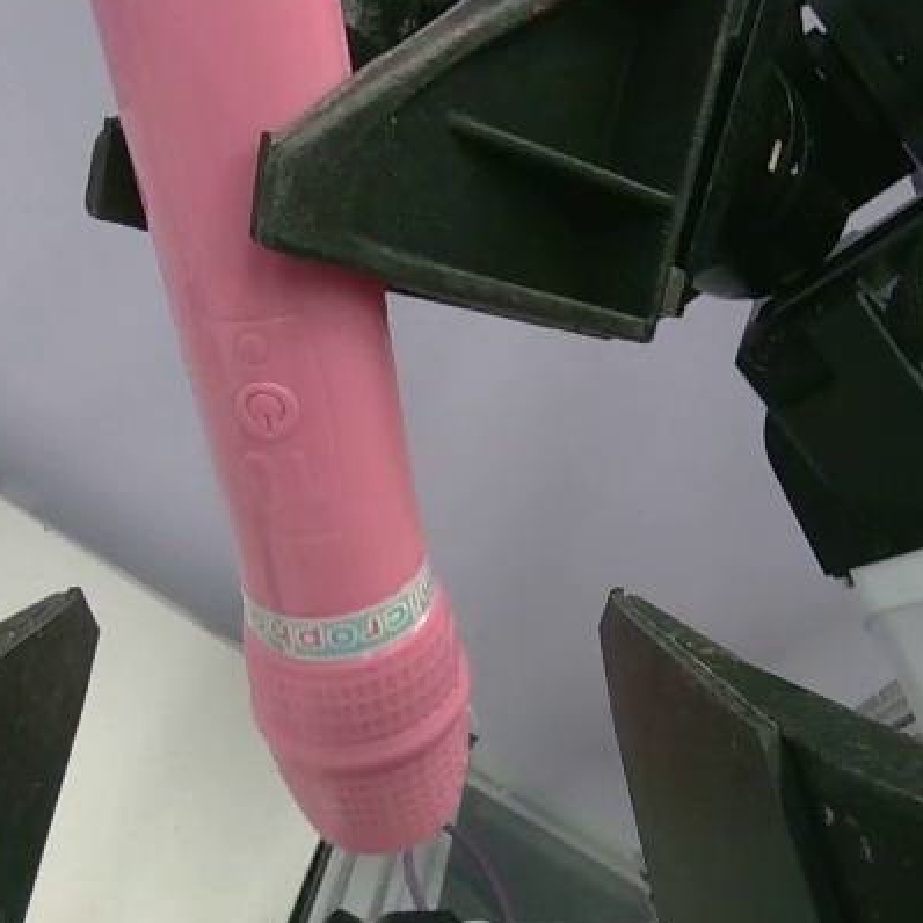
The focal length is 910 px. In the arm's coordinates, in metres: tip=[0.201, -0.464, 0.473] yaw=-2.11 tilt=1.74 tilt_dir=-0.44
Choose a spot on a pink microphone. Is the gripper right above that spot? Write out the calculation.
Pink microphone: pixel (221, 26)
Where the gripper would land: (326, 640)
Gap right in the image ≈ -0.054 m
Gap up in the image ≈ 0.018 m
Image right, in the arm's axes = (cos(yaw), sin(yaw)) = (cos(-2.11), sin(-2.11)) = (-0.513, -0.858)
Image up, in the arm's axes = (-sin(yaw), cos(yaw)) = (0.858, -0.513)
Move = gap right × image right + gap up × image up = -0.054 × (-0.513, -0.858) + 0.018 × (0.858, -0.513) = (0.043, 0.037) m
Target = tip + move = (0.201, -0.464) + (0.043, 0.037) = (0.244, -0.427) m
Length of the move = √(0.043² + 0.037²) = 0.057 m
Lined up (within 0.02 m)? 0.057 ≥ 0.02, so no
